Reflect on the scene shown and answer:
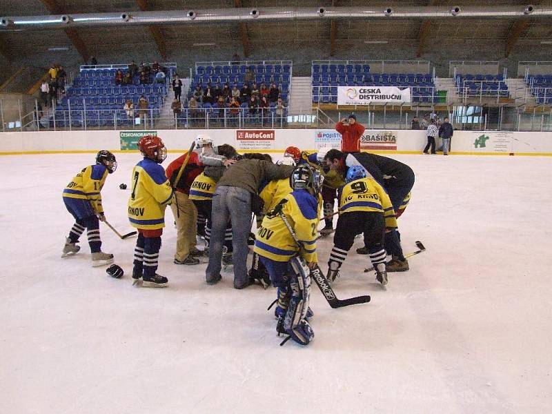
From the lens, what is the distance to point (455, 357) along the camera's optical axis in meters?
2.98

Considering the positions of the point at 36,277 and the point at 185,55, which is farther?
the point at 185,55

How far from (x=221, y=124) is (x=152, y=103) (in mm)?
4958

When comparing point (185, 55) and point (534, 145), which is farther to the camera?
point (185, 55)

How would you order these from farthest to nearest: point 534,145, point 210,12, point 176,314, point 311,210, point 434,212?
point 210,12 > point 534,145 > point 434,212 > point 176,314 > point 311,210

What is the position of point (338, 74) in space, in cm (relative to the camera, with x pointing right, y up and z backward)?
(329, 700, -2342)

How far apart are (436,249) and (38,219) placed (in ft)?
19.6

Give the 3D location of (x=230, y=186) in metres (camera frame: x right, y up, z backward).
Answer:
(-0.42, 0.19, -4.13)

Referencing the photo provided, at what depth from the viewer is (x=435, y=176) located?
38.0 feet

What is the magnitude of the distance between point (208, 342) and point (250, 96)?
18.8 m

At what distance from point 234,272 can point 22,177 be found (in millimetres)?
9962

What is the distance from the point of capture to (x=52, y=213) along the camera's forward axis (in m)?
7.48

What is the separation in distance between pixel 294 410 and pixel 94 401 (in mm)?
1127

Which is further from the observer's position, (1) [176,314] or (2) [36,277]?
(2) [36,277]

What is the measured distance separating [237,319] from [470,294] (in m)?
2.16

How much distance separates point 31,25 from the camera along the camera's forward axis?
76.6 ft

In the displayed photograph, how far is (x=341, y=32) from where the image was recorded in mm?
24844

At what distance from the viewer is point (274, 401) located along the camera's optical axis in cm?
250

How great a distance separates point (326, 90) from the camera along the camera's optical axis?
21.1 metres

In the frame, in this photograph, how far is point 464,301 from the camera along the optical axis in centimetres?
392

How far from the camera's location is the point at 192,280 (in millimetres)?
4512

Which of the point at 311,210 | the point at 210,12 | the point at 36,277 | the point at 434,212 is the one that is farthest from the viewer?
the point at 210,12

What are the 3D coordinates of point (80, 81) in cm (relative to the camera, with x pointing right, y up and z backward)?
(-1069, 688, -2428)
